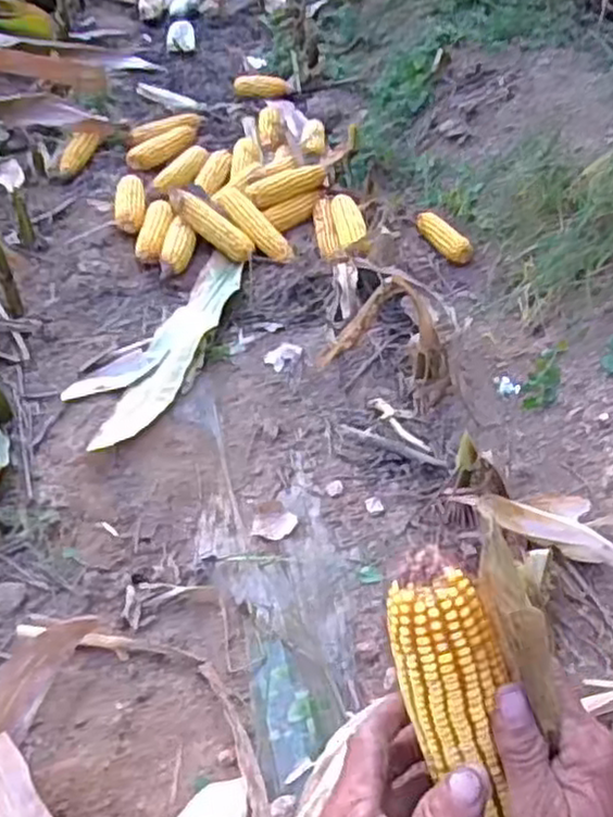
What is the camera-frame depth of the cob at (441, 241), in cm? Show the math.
Opposite edges: (417, 214), (470, 261)
Physical size across the line of sight ≈ 14.9 cm
Size in pixels = sqrt((470 - 417)^2 + (261 - 214)^2) = 71 px
Focal length ≈ 770 px
Depth = focal length * physical size / size in pixels = 770 * 14.9 / 71 = 161.6 cm
